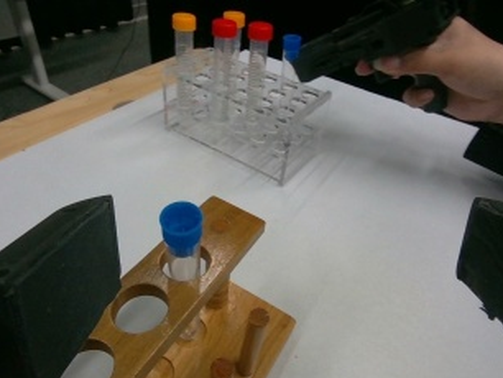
Q1. If you numbered the blue cap at (181, 217) and the red cap at (260, 28) from right to left, which would get number 1: the blue cap at (181, 217) or the red cap at (260, 28)? Format: JSON
A1. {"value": "the red cap"}

Q2. If the red cap at (260, 28) and the blue cap at (181, 217) swapped places, which one would move leftward in the picture, the red cap at (260, 28) or the blue cap at (181, 217)? Format: JSON
A2. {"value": "the red cap"}

Q3. Suppose one were moved onto the camera's line of sight to the other, both keeping their distances. Which of the red cap at (260, 28) or the blue cap at (181, 217) would do the blocking? Format: JSON
A3. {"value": "the blue cap"}

